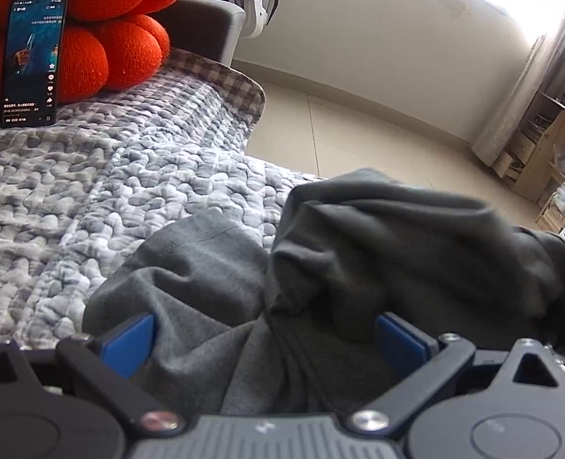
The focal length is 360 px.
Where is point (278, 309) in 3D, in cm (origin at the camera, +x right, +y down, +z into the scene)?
(-0.2, 3.8, 17.1)

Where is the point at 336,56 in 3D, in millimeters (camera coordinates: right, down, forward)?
(342, -1056, 2020)

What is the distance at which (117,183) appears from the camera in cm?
27.4

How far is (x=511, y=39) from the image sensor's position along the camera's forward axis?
71.18 inches

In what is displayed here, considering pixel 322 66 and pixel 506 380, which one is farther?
pixel 322 66

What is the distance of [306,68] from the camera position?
2073mm

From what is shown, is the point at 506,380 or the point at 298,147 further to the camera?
the point at 298,147

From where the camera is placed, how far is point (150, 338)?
13.1cm

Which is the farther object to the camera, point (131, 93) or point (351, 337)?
point (131, 93)

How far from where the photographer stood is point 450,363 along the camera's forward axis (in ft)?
0.263

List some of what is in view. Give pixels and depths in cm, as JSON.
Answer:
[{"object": "quilted bed cover", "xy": [28, 229], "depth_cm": 22.7}, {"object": "phone", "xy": [34, 61], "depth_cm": 31.3}, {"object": "orange pumpkin cushions", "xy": [86, 18], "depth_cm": 36.6}]

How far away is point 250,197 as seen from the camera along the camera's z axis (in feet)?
1.017

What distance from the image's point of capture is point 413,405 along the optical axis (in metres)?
0.066

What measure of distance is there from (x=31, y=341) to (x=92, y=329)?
0.133 feet

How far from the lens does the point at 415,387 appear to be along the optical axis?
72mm

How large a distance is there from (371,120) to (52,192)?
208.4 centimetres

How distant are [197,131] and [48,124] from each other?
0.685 ft

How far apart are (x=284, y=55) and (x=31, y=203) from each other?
2.075 meters
